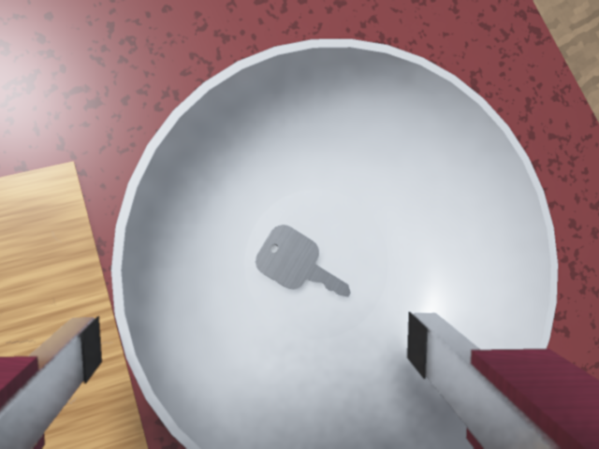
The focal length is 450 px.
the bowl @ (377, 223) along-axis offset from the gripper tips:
71 mm
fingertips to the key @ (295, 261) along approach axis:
57 mm
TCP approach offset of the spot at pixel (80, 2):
71 mm
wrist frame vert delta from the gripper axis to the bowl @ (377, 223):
27 mm up
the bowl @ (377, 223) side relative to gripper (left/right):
Right
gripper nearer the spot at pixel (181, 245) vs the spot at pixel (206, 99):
The spot at pixel (181, 245)
